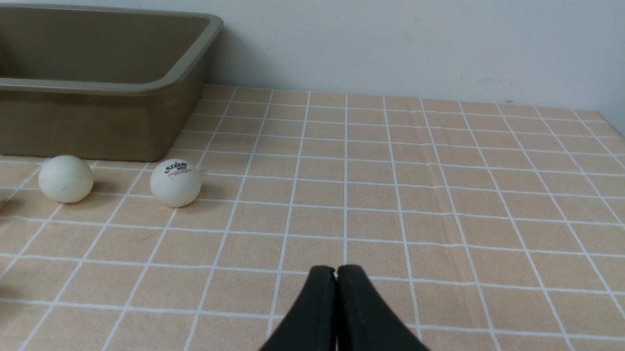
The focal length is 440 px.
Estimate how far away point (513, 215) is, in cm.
38.4
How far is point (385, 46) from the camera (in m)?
0.543
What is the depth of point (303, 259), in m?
0.331
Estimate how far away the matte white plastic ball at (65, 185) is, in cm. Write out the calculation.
Real size ~ 3.9 cm
Edge pixels: (65, 155), (65, 203)
Size in the image = 203 - 155 = 48 px
Distance = focal length * real size / size in the image = 440 * 3.9 / 48 = 35.8 cm
